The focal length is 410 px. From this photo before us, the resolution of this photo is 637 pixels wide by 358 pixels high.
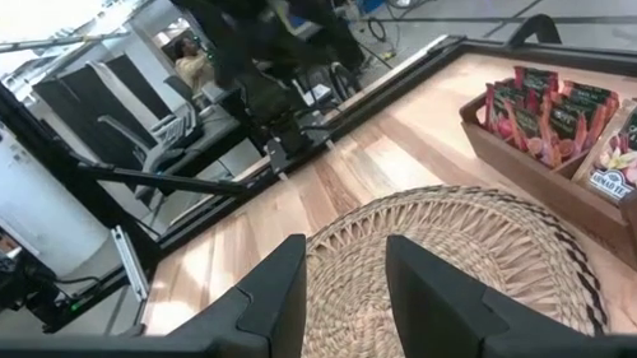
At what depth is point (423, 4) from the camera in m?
4.60

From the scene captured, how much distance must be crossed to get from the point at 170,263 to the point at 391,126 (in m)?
0.47

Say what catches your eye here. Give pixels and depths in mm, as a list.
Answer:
- red-orange tea sachets [542,117]: 376 mm

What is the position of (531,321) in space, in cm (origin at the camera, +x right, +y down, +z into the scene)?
(3.2, 2.2, 6.3)

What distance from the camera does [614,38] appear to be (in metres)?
2.05

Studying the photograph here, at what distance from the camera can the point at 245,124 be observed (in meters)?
1.14

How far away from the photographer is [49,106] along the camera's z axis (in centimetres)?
322.1

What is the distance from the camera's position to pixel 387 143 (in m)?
0.66

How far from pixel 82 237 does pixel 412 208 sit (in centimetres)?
412.0

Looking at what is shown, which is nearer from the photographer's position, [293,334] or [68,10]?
[293,334]

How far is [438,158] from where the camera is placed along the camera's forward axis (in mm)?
537

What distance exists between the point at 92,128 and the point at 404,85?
324.2 cm

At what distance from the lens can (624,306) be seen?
0.898 ft

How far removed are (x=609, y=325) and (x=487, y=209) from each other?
15.9 cm

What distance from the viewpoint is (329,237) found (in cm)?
52.3

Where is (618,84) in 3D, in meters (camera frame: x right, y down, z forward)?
(0.326, -0.103, 0.455)

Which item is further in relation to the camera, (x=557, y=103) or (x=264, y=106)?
(x=264, y=106)

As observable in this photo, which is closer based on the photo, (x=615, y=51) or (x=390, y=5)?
(x=615, y=51)
